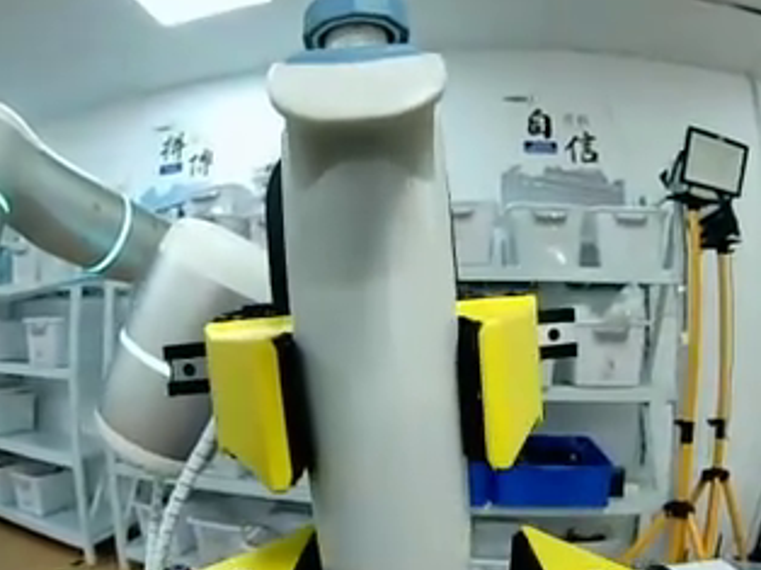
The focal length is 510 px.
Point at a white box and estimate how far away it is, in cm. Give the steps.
Position in the image: (473, 219)
Opposite edges: (473, 202), (473, 263)
Size in the image = 263 - 202 = 61 px
Real size ≈ 21.8 cm
Distance from the camera = focal length * real size / size in the image = 510 * 21.8 / 61 = 182.3 cm
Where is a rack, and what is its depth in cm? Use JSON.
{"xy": [90, 345], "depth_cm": 223.8}
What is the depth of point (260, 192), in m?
1.944
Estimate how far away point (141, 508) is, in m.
2.019
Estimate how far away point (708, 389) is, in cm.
212.9
